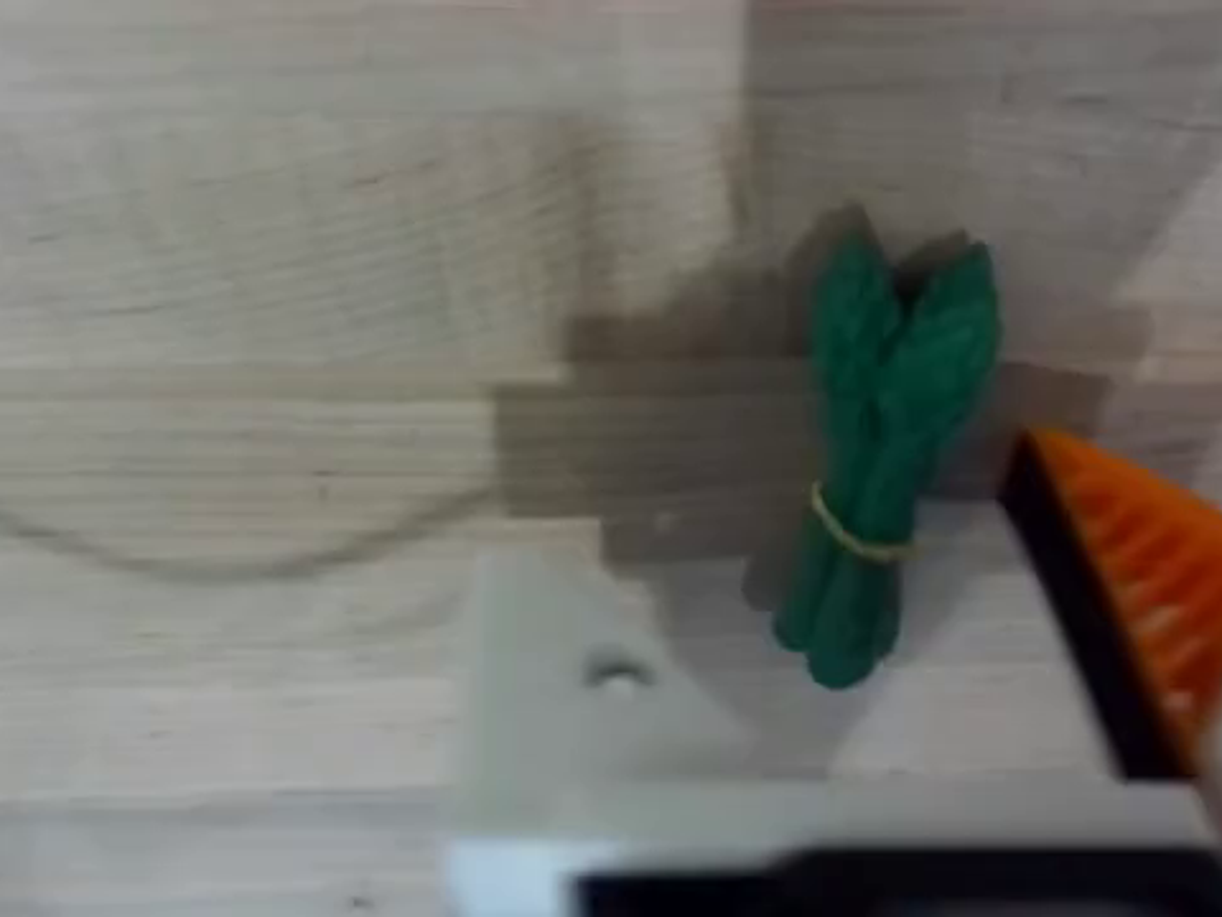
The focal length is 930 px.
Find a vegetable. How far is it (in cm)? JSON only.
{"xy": [882, 452], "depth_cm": 16.5}
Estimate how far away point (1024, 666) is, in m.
0.223
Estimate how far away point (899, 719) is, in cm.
23.1
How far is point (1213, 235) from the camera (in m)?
0.170
